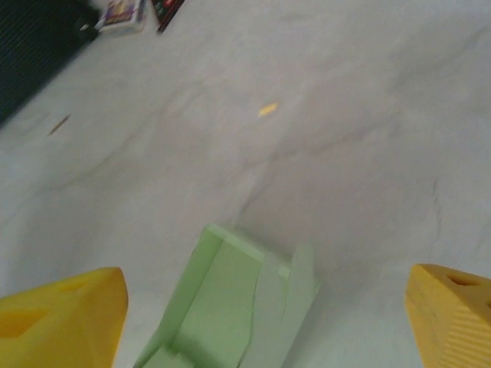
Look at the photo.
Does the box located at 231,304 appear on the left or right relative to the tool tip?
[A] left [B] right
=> A
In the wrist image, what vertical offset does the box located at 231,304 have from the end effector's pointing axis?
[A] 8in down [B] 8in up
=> A
